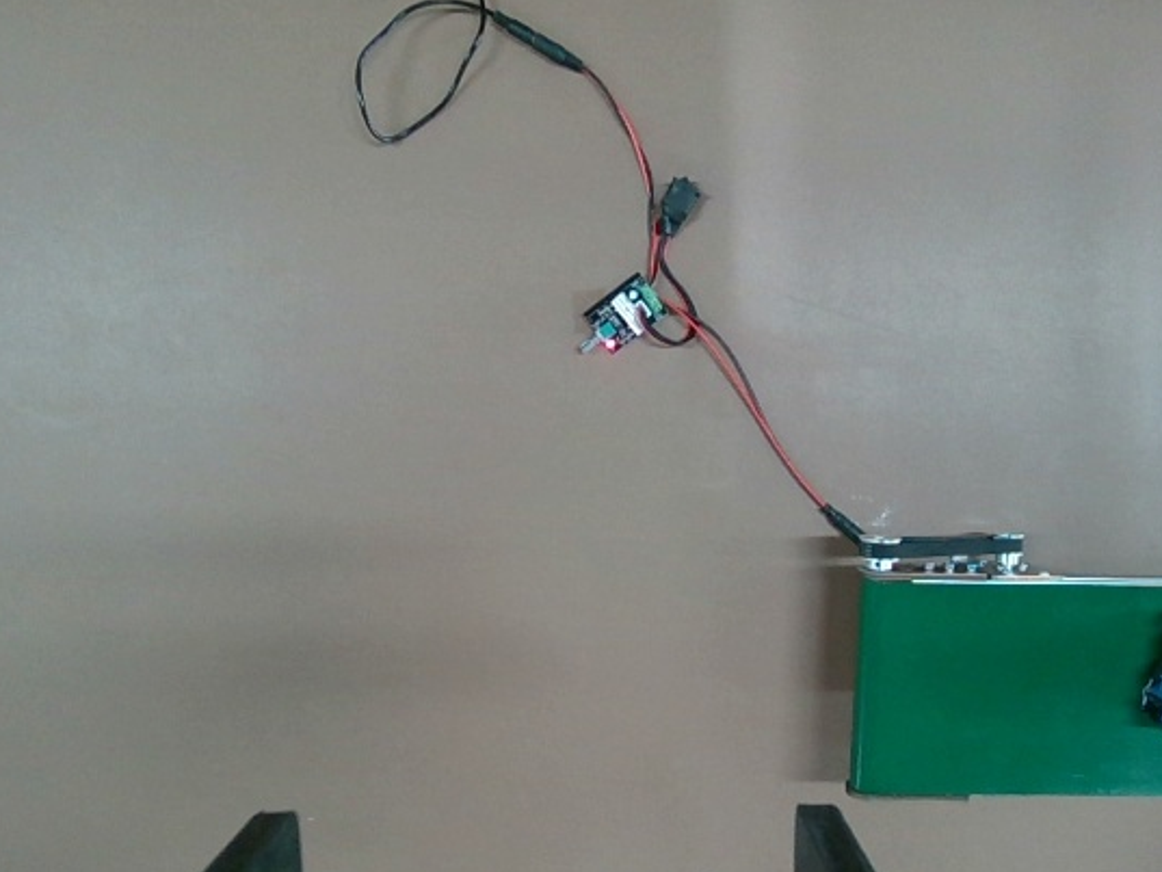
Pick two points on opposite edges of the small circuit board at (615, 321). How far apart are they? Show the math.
Physical size: about 6.5 cm
Edges: (580, 347), (655, 292)
Size in pixels = sqrt((655 - 580)^2 + (347 - 292)^2) = 93 px
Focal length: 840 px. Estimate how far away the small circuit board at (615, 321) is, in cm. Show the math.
Depth = focal length * physical size / size in pixels = 840 * 6.5 / 93 = 58.7 cm
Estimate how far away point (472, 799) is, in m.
0.643
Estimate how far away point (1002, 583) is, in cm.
55.3
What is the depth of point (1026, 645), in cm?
55.8
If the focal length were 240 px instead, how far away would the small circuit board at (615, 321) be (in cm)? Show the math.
Depth = focal length * physical size / size in pixels = 240 * 6.5 / 93 = 16.8 cm
